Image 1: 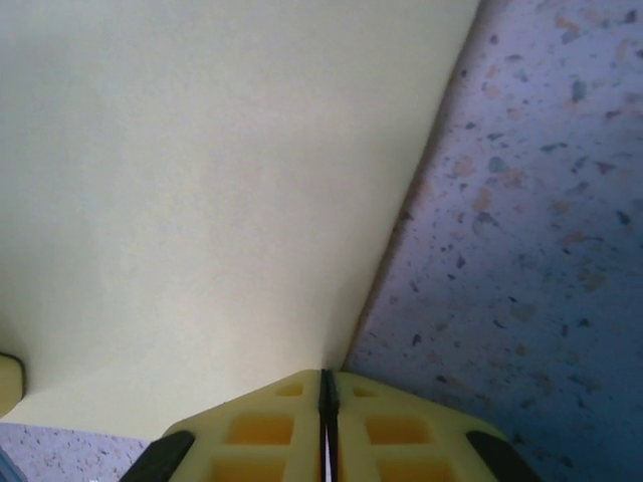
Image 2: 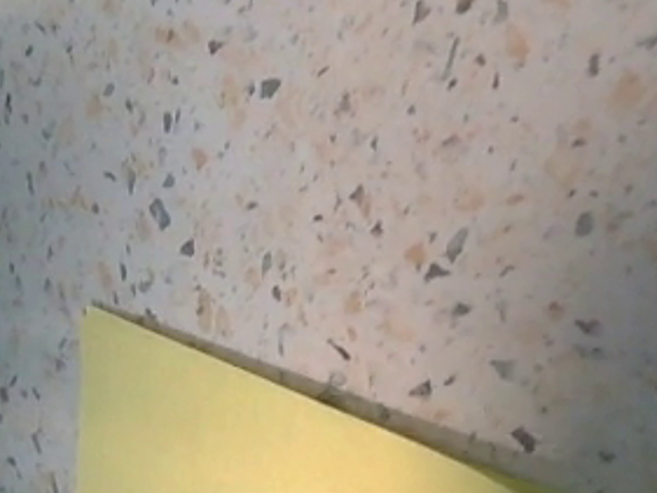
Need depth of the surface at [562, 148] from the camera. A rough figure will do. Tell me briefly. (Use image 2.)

Close to 8 cm.

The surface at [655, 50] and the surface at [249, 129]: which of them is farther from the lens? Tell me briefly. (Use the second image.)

The surface at [249, 129] is deeper.

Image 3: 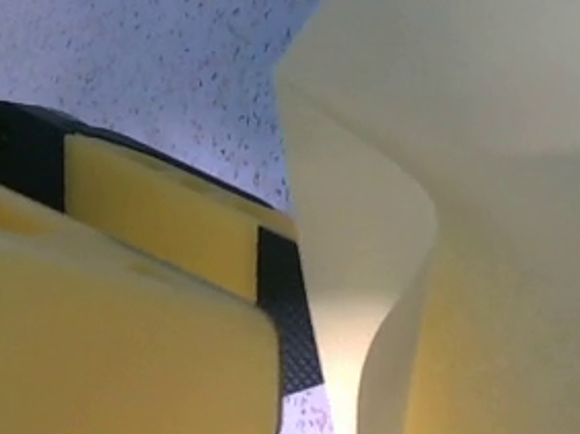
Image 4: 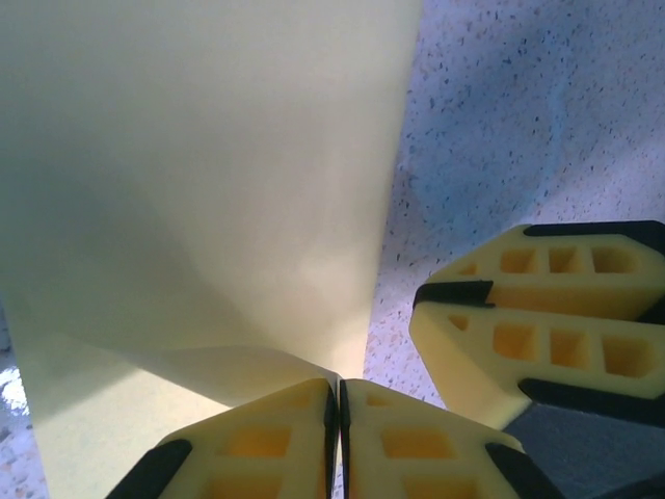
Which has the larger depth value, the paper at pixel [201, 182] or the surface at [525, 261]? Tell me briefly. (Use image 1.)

The paper at pixel [201, 182] is further.

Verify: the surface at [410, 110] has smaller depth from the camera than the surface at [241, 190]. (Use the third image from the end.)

yes

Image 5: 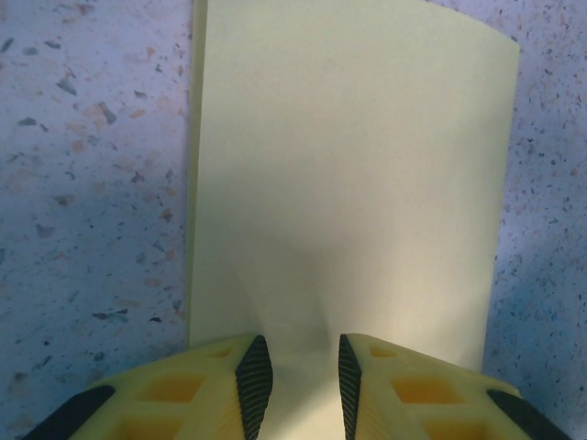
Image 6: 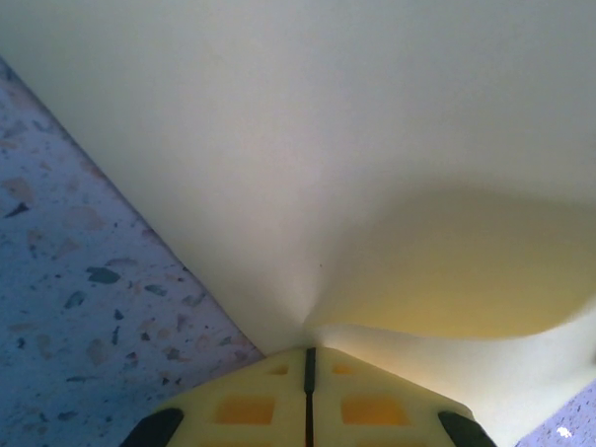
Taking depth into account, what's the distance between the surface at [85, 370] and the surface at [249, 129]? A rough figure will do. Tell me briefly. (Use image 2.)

5 cm

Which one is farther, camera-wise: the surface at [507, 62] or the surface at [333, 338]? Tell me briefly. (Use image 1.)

It would be the surface at [333, 338].

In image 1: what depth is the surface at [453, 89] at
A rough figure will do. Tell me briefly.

That's 7 cm.

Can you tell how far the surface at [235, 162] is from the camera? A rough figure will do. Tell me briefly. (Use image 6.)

The camera is 7 cm from the surface at [235, 162].

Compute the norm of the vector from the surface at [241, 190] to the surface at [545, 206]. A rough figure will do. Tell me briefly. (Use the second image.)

Roughly 5 cm.

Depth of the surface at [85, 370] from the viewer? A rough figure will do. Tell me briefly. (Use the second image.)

15 cm, roughly.

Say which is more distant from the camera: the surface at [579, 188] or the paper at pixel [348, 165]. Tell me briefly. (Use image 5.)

I think the surface at [579, 188].

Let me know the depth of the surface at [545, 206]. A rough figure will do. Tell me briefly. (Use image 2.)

About 9 cm.

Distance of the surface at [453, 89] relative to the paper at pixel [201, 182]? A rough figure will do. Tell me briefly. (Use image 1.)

Straight line: 6 cm.

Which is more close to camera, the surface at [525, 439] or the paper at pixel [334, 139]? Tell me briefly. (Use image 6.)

Closer: the paper at pixel [334, 139]

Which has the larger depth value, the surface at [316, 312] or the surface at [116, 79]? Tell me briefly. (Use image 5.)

The farther one is the surface at [316, 312].

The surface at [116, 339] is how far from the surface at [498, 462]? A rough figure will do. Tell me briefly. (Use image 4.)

Somewhere around 8 cm.

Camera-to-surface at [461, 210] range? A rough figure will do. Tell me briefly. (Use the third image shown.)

16 cm from the camera.

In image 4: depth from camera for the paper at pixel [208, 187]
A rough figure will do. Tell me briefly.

About 9 cm.

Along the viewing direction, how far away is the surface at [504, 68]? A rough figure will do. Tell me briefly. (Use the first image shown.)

Depth: 7 cm.

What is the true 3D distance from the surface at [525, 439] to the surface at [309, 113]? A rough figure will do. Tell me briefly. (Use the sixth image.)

It comes to 18 cm.

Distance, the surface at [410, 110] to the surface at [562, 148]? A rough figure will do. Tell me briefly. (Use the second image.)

Straight line: 2 cm.

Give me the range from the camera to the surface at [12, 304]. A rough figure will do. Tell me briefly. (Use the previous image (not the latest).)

Around 7 cm.

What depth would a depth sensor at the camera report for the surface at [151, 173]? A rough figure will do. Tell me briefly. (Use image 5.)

Roughly 8 cm from the viewpoint.

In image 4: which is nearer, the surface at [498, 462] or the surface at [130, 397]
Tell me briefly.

The closer one is the surface at [498, 462].

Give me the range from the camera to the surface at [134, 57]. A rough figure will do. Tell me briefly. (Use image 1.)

9 cm or so.

